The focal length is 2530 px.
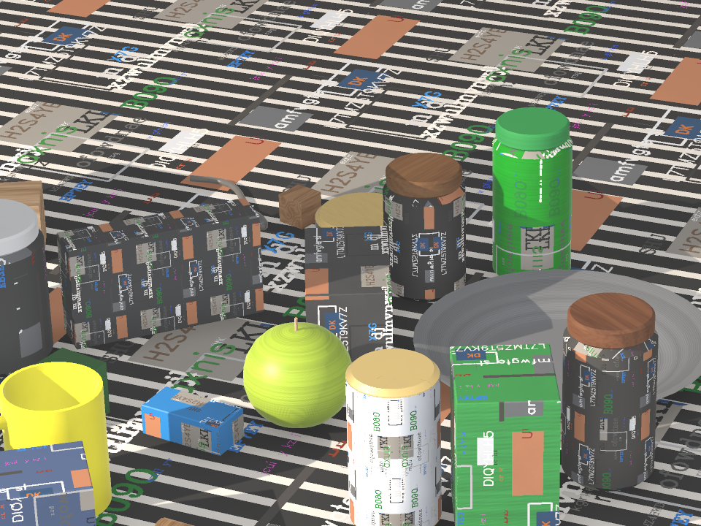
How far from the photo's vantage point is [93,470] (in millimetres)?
1808

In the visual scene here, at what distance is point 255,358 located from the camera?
6.240 feet

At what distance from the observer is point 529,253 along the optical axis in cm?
211.0

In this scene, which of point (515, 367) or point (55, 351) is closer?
point (515, 367)

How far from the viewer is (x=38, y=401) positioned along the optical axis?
1.845m

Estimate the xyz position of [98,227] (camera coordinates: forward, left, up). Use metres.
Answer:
(2.046, 0.204, 0.029)

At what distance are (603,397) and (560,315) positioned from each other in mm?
280

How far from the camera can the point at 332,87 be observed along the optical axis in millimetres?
2530

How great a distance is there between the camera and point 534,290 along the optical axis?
2090 millimetres

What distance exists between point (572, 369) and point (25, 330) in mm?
460

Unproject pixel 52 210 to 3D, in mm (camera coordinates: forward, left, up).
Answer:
(2288, 270, 47)

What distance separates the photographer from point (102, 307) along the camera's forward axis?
80.44 inches

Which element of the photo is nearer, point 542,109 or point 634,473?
point 634,473

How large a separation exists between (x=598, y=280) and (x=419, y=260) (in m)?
0.149

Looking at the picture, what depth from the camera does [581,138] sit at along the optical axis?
2402 millimetres

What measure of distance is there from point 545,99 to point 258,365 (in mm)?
688

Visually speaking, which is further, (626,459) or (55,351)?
(55,351)
